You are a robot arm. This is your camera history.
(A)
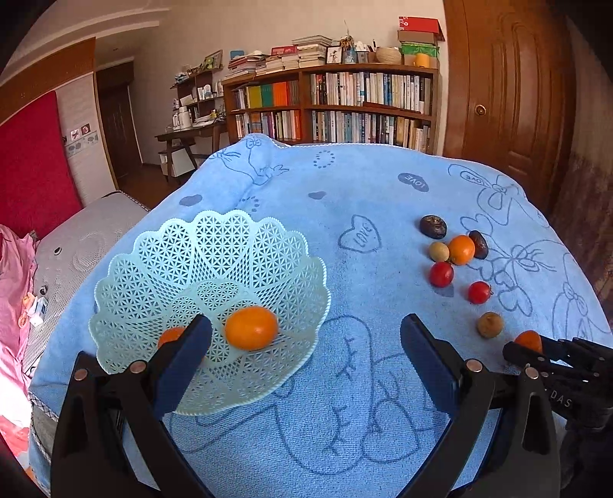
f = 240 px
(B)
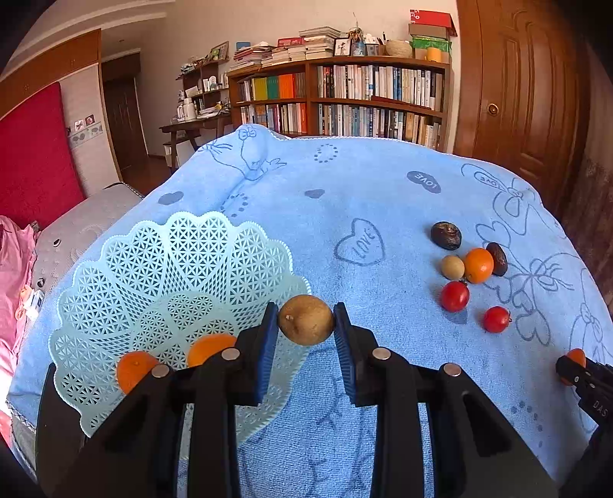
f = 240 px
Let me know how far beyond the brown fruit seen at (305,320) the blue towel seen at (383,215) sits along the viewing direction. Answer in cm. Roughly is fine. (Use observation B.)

20

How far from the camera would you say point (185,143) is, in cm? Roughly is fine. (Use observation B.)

252

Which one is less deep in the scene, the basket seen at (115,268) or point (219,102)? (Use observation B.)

basket seen at (115,268)

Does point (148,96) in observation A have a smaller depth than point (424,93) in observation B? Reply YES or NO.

NO.

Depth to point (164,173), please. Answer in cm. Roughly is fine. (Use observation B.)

286

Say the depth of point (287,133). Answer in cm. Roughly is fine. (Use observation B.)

157

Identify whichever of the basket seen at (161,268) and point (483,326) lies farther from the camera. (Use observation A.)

basket seen at (161,268)

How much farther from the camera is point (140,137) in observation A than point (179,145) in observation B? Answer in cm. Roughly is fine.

130

